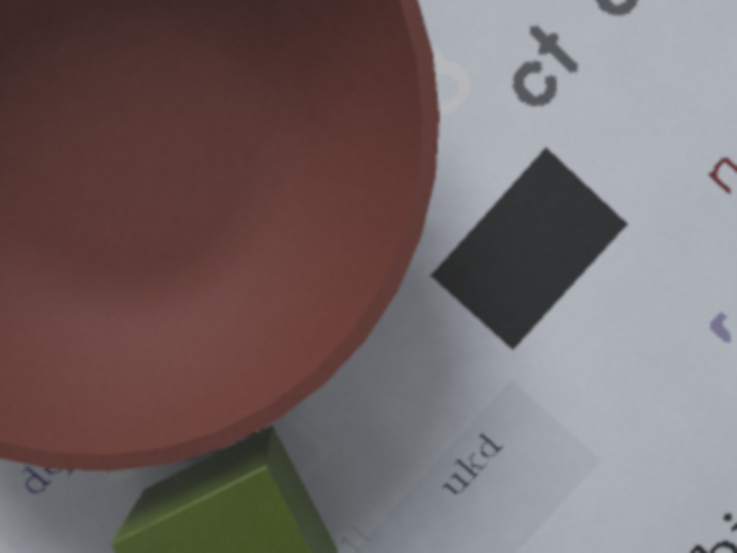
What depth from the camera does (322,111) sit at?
0.508 ft

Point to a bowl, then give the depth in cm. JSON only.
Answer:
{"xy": [107, 173], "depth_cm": 15.7}

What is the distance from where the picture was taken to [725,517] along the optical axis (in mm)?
176

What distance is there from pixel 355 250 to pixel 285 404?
3.1cm

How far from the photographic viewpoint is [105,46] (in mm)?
156

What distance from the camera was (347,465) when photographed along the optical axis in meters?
0.168

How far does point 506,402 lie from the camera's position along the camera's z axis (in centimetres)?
17.1

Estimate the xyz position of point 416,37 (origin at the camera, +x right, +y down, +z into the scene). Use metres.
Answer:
(0.008, -0.040, 0.135)

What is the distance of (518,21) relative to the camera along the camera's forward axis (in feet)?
0.548

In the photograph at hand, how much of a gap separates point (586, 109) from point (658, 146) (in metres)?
0.017

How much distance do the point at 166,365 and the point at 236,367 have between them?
15mm

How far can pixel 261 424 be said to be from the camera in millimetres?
136

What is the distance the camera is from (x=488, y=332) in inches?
6.68

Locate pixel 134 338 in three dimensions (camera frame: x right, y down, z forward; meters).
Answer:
(-0.047, 0.013, 0.155)
